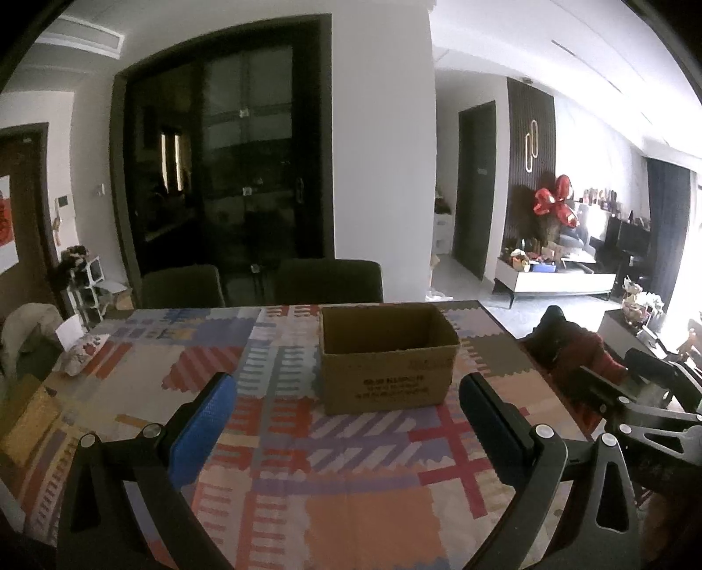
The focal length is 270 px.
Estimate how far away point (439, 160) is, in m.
3.639
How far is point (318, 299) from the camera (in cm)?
92.3
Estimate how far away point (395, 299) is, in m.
1.767
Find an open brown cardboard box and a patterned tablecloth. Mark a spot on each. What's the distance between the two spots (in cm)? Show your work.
Open brown cardboard box: at (386, 364), depth ≈ 41.5 cm
Patterned tablecloth: at (306, 461), depth ≈ 38.0 cm
Offset in the image plane ≈ 20.6 cm
Depth offset = 41.5 - 38.0 = 3.5 cm
Straight-line distance = sqrt(offset in the image plane^2 + depth offset^2) = sqrt(20.6^2 + 3.5^2) = 20.9 cm
